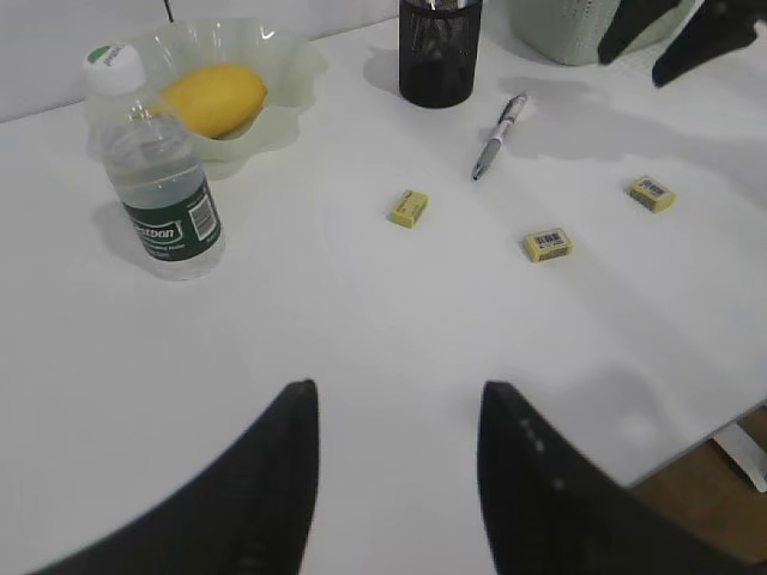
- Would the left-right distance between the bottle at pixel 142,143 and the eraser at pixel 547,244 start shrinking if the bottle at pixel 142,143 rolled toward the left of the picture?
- No.
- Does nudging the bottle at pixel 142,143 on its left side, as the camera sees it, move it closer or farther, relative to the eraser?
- Closer.
